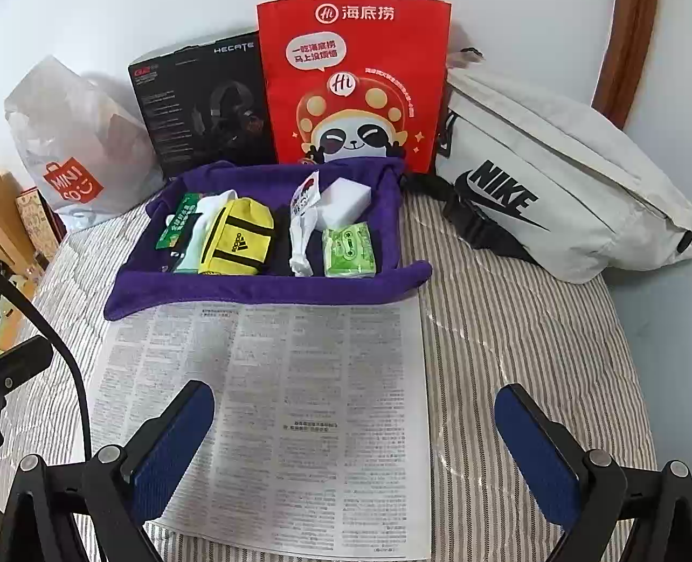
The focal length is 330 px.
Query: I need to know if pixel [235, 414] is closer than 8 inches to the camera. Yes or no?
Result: no
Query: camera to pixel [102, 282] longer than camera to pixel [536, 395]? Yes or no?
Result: yes
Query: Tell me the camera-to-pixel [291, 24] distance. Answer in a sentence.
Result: Measured from the camera, pixel [291, 24] is 12.1 inches away.
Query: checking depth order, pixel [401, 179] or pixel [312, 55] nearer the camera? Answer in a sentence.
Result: When pixel [401, 179] and pixel [312, 55] are compared by distance to the camera, the closer is pixel [312, 55].
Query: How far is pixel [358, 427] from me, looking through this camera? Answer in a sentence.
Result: Along the camera's viewing axis, pixel [358, 427] is 10.7 inches out.
